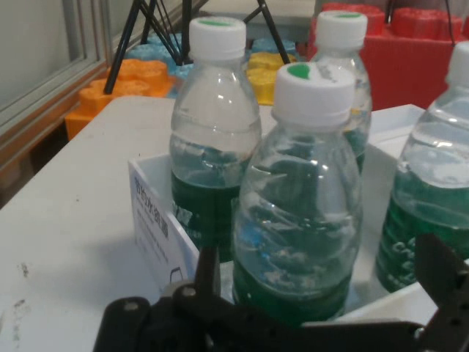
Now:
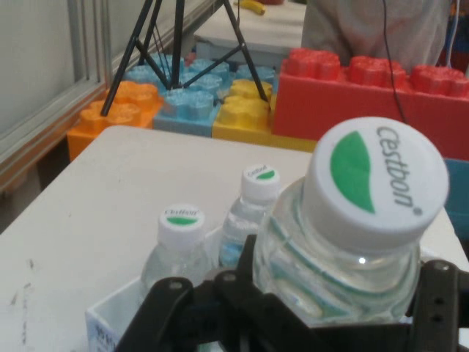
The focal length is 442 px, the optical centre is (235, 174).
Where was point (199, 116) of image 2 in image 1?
hidden
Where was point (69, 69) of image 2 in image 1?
[63, 46]
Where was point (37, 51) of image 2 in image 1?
[24, 21]
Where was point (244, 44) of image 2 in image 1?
[265, 5]
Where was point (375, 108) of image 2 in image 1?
[430, 65]
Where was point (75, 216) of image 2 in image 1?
[84, 202]
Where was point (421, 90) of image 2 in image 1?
out of view
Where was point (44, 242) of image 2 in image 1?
[42, 238]
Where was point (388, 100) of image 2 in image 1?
[446, 53]
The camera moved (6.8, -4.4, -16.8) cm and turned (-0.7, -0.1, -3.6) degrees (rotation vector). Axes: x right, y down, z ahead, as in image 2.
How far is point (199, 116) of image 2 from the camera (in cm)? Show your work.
Same point in image 1: hidden, so can't triangulate
Estimated depth ≈ 112.5 cm
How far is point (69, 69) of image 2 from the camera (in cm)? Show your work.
Same point in image 1: (63, 46)
Lens distortion: small
Without the rotation = (63, 46) rotated by (0.7, 0.1, 3.6) degrees = (72, 30)
Shift in y = 30 - 69 = -39 px
Pixels from centre = 30 - 174 = -144 px
Depth = (focal length * move down - pixels from centre * move ahead) / shift = (442 * (-4.4) - (-144) * (-16.8)) / (-39) = (-1944.8 - 2419.2) / (-39) = -4364 / (-39) = 111.9 cm
